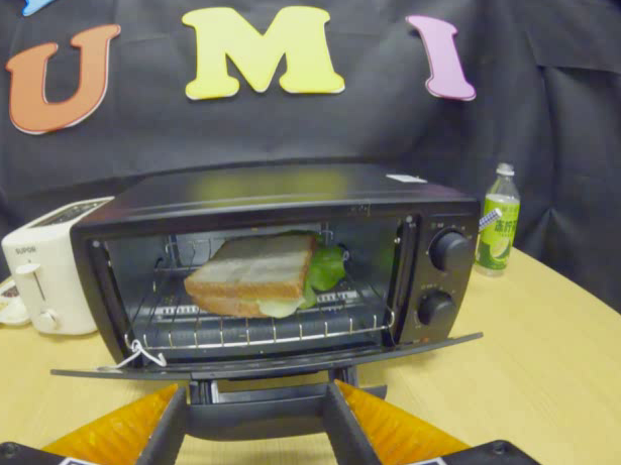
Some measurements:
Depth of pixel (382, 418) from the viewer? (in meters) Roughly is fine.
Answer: ~0.10 m.
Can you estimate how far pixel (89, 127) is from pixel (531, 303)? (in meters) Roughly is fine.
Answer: ~0.88 m.
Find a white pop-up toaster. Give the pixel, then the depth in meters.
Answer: (48, 272), 0.28 m
